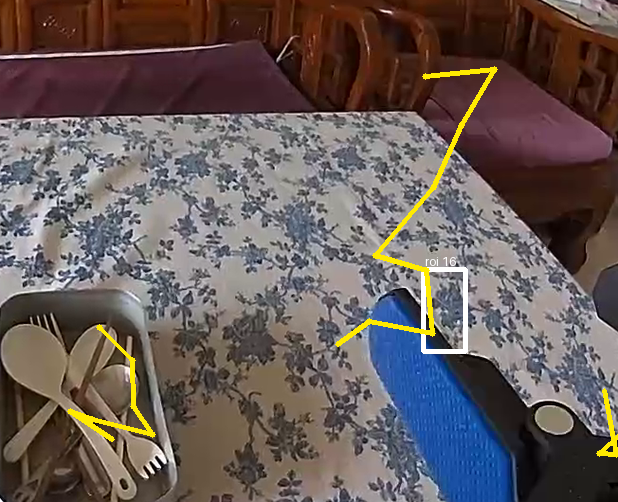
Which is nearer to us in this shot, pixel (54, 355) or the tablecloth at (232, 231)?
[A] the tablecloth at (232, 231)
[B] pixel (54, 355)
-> B
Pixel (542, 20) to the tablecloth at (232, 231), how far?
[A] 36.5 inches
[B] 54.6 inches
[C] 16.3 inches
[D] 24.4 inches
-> B
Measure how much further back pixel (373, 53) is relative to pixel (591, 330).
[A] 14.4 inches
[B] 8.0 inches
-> A
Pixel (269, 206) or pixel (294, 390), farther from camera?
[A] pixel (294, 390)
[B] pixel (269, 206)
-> B
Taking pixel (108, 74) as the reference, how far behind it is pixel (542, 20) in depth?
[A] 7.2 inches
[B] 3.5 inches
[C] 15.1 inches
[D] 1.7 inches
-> C
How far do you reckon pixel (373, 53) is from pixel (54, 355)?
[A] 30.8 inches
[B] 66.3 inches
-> A
